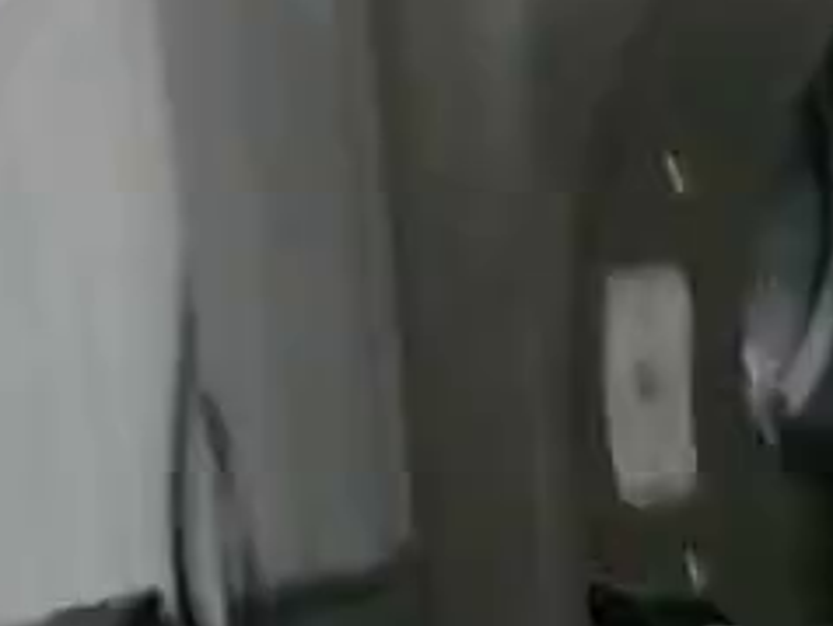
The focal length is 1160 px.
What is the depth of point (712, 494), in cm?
45.7
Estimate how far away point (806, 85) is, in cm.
42.9
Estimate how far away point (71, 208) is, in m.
1.04
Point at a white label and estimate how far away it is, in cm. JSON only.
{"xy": [649, 288], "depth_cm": 42.6}
